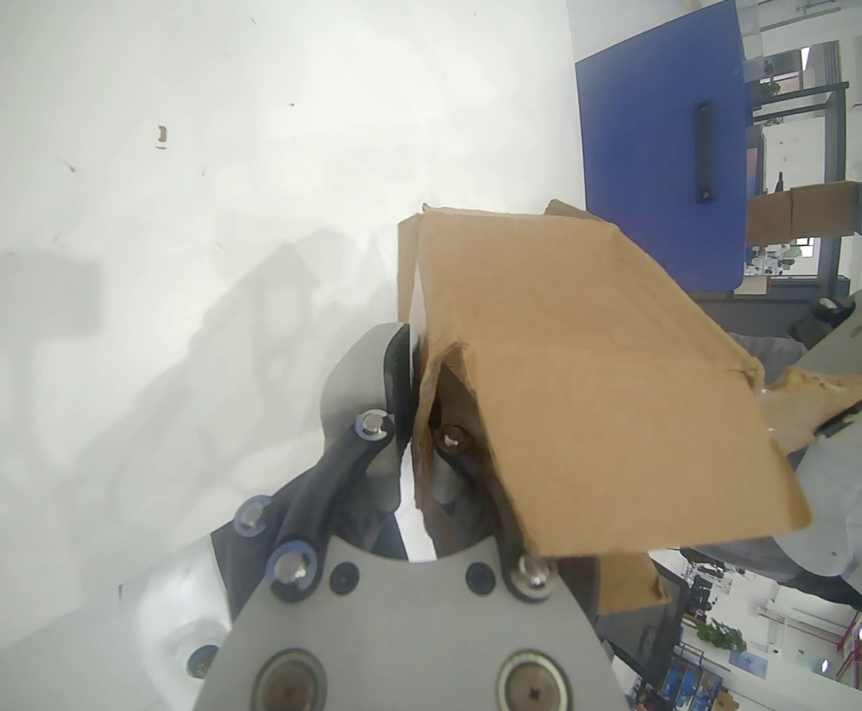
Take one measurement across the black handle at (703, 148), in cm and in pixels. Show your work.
True size ≈ 14.1 cm
Edge pixels: (703, 102), (705, 202)
Size in pixels = √((705 - 703)² + (202 - 102)²) = 100 px
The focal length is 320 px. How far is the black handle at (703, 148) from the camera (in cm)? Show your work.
Distance from the camera = focal length × true size / size in pixels = 320 × 14.1 / 100 = 45.1 cm
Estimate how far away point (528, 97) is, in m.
0.359
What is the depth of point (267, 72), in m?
0.179
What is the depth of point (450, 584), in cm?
5.8
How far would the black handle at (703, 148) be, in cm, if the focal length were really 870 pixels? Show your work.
Distance from the camera = focal length × true size / size in pixels = 870 × 14.1 / 100 = 122.7 cm
